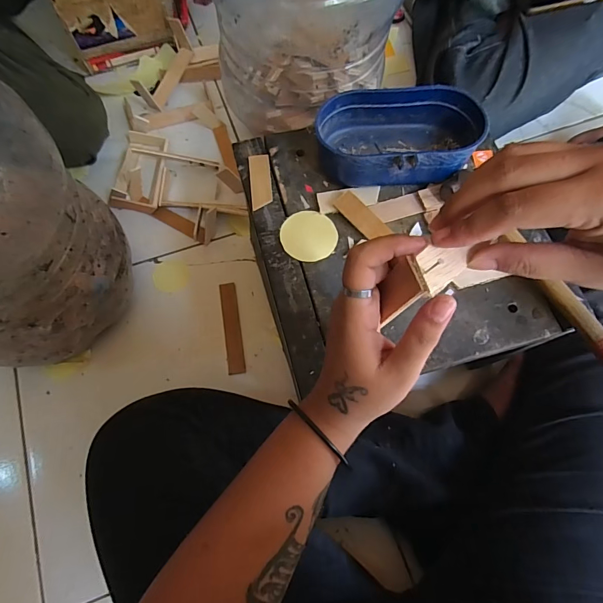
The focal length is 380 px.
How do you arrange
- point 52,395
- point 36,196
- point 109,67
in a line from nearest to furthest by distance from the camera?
point 36,196 < point 52,395 < point 109,67

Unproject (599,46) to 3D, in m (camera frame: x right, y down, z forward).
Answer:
(0.447, -0.383, 0.571)

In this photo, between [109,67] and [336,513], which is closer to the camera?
[336,513]

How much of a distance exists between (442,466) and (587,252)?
1.018 feet

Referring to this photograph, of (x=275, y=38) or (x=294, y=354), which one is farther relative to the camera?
(x=275, y=38)

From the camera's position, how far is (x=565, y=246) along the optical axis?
0.188 meters

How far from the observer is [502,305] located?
344 mm

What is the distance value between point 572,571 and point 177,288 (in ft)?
1.744

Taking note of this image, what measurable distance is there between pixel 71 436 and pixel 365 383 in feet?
1.466

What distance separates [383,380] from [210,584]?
0.517ft

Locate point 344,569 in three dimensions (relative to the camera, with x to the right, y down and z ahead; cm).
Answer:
(3.9, 24.7, 35.1)

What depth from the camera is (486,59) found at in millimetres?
541

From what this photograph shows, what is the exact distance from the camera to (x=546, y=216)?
6.73 inches

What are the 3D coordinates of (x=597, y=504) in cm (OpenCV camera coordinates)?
(26.1, 17.8, 33.5)

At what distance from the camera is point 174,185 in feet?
2.093

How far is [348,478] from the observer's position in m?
0.396

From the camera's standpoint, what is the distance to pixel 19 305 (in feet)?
1.199

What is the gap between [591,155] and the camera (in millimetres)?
168

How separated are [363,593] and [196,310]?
384mm

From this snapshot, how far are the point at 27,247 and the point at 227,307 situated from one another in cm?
26.4

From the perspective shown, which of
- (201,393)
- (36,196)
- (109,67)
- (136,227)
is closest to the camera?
(36,196)

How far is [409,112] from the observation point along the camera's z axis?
398 millimetres

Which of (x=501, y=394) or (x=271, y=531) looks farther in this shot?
(x=501, y=394)
